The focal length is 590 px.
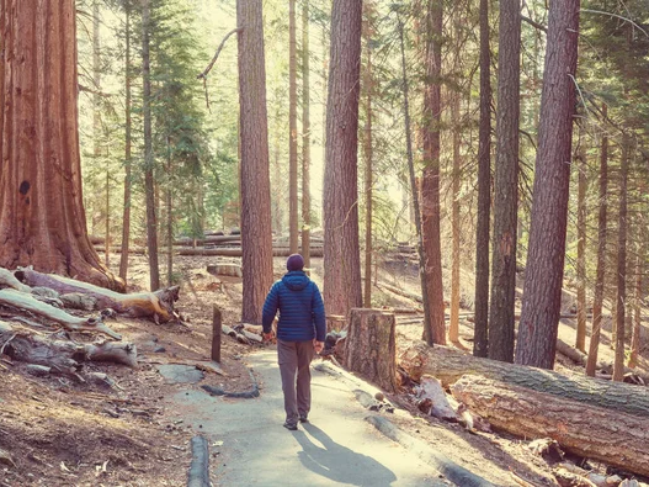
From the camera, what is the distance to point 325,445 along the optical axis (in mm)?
6309

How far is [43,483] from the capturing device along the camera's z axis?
411cm

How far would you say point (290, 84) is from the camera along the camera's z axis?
2300 centimetres

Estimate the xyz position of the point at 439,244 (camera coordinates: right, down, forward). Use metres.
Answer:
(3.20, 0.03, 16.67)

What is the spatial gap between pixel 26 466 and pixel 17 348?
3.01 m

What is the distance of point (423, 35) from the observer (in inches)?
601

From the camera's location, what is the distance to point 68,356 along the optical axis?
7.12 m

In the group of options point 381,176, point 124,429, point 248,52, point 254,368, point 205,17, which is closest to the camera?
point 124,429

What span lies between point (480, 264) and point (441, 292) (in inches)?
177

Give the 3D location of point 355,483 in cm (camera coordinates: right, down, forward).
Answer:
(27, 214, 530)

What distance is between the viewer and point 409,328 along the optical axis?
66.4ft

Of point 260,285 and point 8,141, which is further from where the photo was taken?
point 260,285

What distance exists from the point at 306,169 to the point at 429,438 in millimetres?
21679

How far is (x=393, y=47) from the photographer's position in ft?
48.0

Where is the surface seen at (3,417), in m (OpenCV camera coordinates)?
(-2.56, 1.38, 4.70)

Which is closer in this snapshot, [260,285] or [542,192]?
[542,192]

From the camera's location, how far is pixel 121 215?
29087 millimetres

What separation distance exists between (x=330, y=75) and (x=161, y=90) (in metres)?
7.57

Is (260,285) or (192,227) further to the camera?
(192,227)

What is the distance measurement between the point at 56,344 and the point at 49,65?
703 centimetres

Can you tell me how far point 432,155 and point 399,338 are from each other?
5.55 metres

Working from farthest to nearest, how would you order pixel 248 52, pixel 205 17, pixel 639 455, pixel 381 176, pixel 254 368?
pixel 205 17 > pixel 381 176 > pixel 248 52 > pixel 254 368 > pixel 639 455

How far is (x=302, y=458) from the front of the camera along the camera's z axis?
5.88 metres
